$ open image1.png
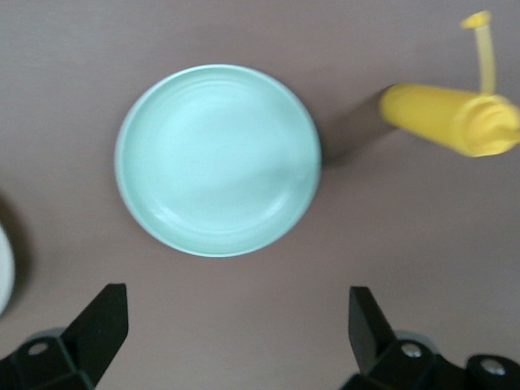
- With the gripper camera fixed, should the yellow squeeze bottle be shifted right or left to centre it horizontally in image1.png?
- left
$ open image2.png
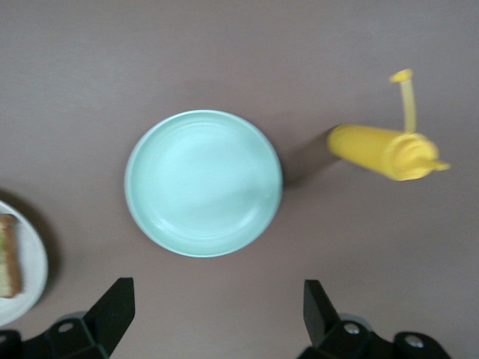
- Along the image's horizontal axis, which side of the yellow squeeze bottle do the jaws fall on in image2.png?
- left
